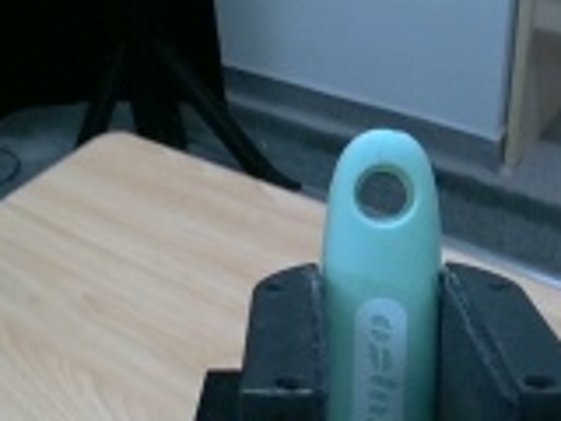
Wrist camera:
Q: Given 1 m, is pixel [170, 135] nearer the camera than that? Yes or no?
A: no
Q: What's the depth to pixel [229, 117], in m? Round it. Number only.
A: 1.65
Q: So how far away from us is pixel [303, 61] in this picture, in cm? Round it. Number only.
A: 181
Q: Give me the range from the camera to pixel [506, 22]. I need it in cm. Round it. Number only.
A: 146
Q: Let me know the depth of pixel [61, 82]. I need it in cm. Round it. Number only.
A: 197
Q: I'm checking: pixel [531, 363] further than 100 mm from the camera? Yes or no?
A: no
